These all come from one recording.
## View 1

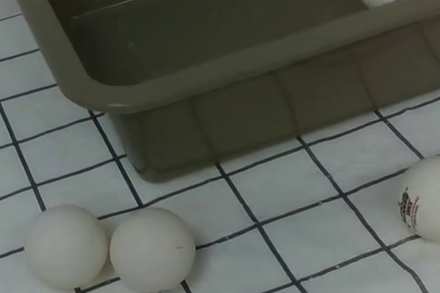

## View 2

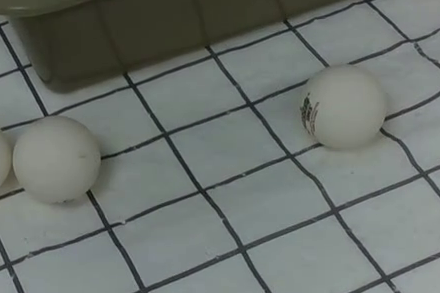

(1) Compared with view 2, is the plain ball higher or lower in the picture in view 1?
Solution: Lower
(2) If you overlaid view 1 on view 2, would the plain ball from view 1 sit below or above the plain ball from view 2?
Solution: Below
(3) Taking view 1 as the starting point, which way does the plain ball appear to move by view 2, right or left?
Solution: Right
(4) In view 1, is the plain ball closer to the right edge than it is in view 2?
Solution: No
